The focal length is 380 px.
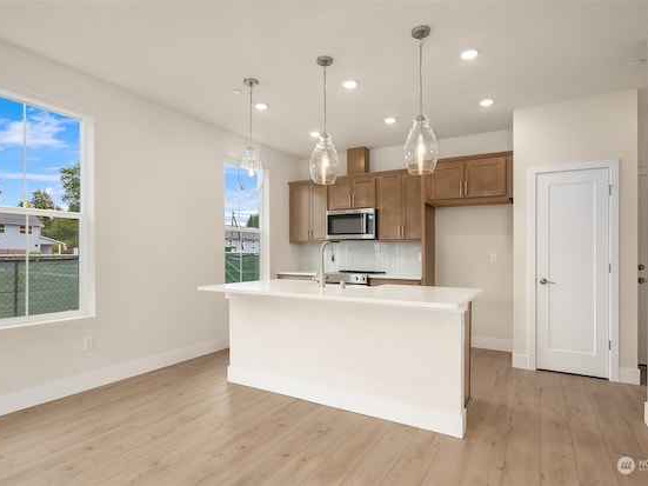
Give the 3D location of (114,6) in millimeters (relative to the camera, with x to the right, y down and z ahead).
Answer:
(-1340, -1513, 2425)

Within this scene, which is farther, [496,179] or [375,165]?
[375,165]

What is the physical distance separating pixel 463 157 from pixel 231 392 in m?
3.66

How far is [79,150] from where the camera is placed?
11.4 ft

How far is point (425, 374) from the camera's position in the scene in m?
2.68

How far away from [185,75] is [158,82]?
1.12 feet

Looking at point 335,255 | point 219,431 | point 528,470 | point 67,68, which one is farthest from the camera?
point 335,255

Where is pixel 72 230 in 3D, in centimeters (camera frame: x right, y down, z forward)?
(-225, -12, 340)

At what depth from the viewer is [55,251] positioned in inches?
129

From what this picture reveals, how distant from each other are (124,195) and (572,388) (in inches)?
181

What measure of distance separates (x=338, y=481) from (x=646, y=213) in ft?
13.7

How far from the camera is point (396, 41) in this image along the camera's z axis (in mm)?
2793

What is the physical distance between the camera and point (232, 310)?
3.62m

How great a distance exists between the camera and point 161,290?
13.4 feet

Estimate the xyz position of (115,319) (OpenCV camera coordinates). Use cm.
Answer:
(-200, 73, 363)

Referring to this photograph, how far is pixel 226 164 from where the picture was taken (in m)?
5.08

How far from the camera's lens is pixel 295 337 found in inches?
128

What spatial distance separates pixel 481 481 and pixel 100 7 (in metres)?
3.64

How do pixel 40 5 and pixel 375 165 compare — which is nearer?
pixel 40 5

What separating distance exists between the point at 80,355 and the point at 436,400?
3.02 metres

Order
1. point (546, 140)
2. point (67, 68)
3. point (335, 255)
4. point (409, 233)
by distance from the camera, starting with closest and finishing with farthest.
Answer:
point (67, 68), point (546, 140), point (409, 233), point (335, 255)

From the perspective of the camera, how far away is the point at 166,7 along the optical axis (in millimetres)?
2426

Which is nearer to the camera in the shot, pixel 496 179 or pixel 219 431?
pixel 219 431
